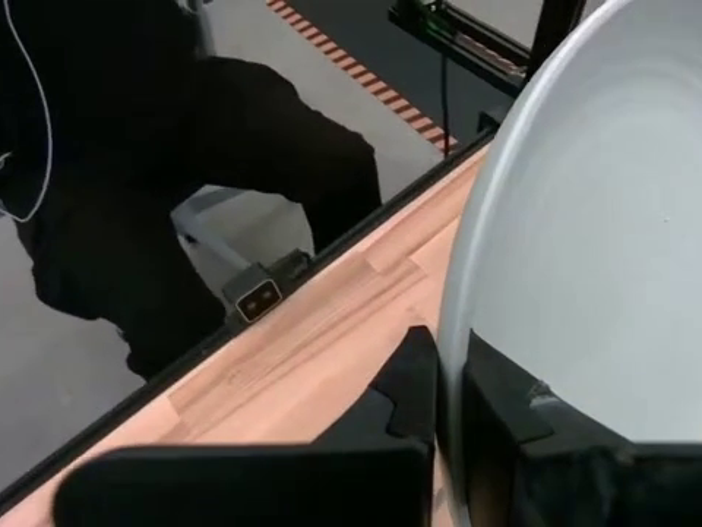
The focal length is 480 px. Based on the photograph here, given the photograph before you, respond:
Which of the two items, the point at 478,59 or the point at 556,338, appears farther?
the point at 478,59

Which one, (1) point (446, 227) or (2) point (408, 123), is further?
(2) point (408, 123)

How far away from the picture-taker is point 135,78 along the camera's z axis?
649 millimetres

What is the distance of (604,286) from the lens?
0.134 meters

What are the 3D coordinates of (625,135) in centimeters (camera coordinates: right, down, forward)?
(7.7, -3.6, 12.5)

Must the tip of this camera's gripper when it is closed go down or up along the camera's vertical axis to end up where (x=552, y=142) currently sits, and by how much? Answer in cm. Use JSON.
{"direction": "up", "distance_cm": 5.0}

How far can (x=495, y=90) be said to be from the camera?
67.2 centimetres

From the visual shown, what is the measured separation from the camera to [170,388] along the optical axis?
477 mm

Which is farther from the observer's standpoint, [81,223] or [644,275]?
[81,223]

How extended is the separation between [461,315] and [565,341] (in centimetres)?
6.2

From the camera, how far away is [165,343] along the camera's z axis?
67.8 centimetres

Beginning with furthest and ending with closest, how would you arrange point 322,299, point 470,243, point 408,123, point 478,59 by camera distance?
point 408,123 → point 478,59 → point 322,299 → point 470,243

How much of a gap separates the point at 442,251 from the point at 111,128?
1.570 feet

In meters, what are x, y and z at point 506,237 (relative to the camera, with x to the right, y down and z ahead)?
(0.039, -0.006, 0.115)

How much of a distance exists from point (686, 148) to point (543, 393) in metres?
0.114

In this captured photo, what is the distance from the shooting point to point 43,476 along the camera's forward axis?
17.72 inches

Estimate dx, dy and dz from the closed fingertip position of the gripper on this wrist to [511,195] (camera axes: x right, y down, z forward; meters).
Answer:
(0.019, -0.036, 0.005)

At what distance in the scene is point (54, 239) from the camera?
687 mm

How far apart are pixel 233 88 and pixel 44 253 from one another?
35.8cm

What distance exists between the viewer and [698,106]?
13.3 cm

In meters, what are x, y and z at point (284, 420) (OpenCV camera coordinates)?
(-0.061, 0.147, 0.447)

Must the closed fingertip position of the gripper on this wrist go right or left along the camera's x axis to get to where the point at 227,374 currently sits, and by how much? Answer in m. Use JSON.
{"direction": "left", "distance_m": 0.141}

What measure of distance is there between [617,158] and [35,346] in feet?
5.151

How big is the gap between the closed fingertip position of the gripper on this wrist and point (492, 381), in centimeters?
3.4

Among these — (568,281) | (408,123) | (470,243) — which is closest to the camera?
(470,243)

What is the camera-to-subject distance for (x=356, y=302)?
499 millimetres
